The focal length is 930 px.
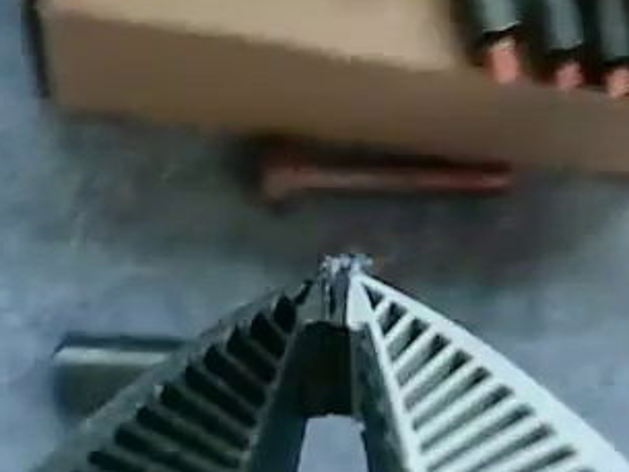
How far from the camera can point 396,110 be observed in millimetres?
223

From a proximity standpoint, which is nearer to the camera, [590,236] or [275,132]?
[275,132]

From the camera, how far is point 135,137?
9.75 inches

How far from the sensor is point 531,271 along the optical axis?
0.26 metres

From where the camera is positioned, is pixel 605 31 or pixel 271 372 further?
pixel 605 31

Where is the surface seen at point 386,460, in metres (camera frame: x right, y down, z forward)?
(0.008, 0.024, 0.102)

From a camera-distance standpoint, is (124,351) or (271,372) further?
(124,351)

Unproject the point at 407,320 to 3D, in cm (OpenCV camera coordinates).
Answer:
(1.1, 1.0, 11.3)

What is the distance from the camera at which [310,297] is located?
122mm

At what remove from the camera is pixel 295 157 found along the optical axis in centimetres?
24.3

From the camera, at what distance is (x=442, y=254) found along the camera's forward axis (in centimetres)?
25.4

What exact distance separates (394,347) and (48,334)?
138 millimetres

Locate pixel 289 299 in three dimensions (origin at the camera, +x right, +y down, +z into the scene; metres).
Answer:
(-0.003, 0.008, 0.122)

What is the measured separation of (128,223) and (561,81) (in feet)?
0.42

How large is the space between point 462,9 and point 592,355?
0.11m

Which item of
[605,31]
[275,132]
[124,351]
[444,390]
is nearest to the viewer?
[444,390]

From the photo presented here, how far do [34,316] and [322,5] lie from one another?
118 mm

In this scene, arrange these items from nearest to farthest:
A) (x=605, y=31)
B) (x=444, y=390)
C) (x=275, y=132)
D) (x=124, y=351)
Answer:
(x=444, y=390) → (x=124, y=351) → (x=275, y=132) → (x=605, y=31)

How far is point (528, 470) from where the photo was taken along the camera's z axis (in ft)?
0.29

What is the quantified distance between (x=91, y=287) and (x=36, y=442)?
3.7cm

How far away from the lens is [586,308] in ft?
0.84

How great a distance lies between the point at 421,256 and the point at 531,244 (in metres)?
0.03

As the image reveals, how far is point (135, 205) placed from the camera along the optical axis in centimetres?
24.2
